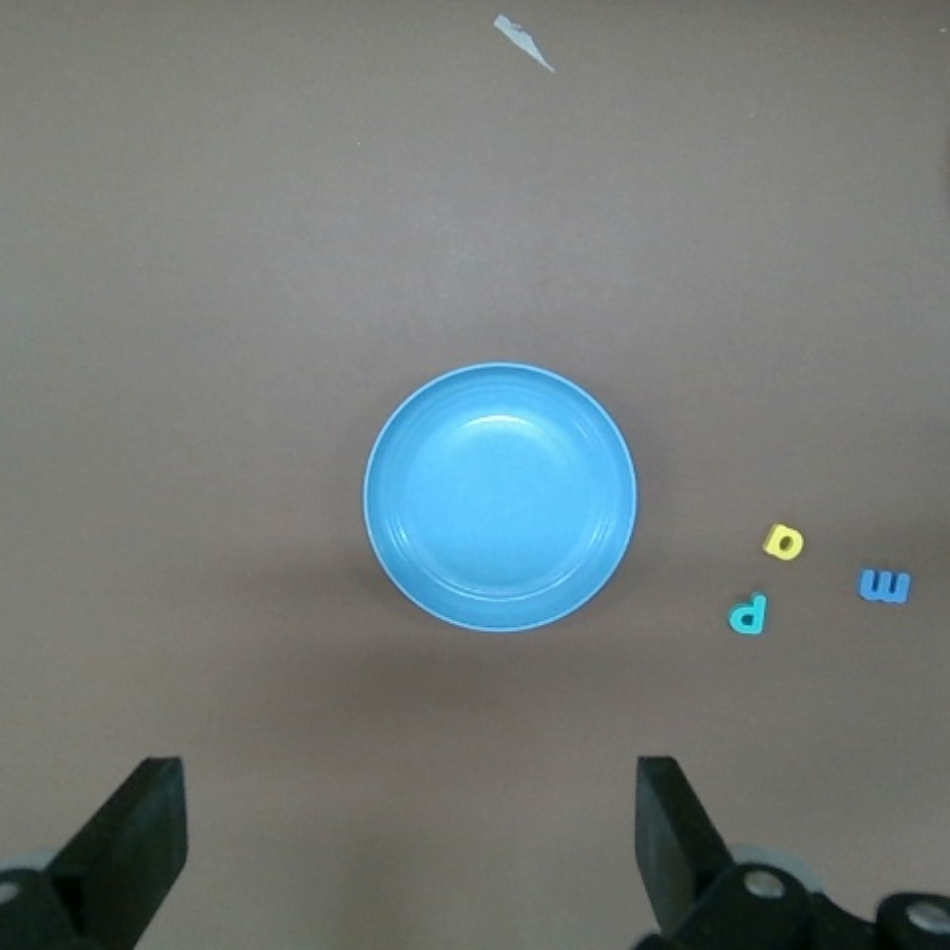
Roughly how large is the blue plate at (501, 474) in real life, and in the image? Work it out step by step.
True size ~ 19.4 cm
Opposite edges: (365, 498), (634, 498)
Apparent size = 634 - 365 = 269 px
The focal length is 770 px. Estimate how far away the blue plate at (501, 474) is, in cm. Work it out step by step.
Distance = focal length * true size / apparent size = 770 * 19.4 / 269 = 55.5 cm
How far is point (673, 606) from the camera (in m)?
0.59
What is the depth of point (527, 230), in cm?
55.6
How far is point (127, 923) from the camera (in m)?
0.12
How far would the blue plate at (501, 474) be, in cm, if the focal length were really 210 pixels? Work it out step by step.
Distance = focal length * true size / apparent size = 210 * 19.4 / 269 = 15.1 cm
